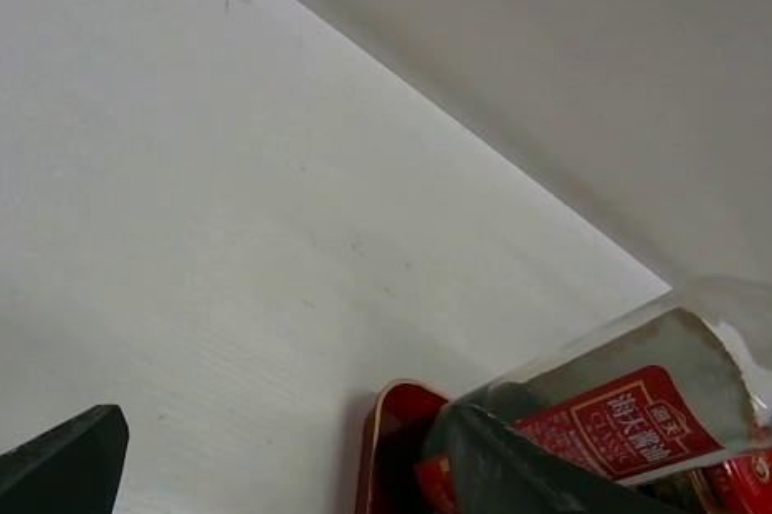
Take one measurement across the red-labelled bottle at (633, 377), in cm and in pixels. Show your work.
Actual size ≈ 5.9 cm
Endpoints: (616, 320), (662, 474)
Size in pixels = √((662 - 616)² + (474 - 320)²) = 161 px
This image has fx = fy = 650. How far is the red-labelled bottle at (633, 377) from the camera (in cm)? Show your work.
Distance from the camera = focal length · actual size / size in pixels = 650 · 5.9 / 161 = 23.8 cm
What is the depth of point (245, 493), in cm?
28.5
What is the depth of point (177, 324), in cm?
30.3
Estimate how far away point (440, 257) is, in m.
0.451
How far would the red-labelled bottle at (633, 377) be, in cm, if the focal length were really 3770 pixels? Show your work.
Distance from the camera = focal length · actual size / size in pixels = 3770 · 5.9 / 161 = 138.2 cm
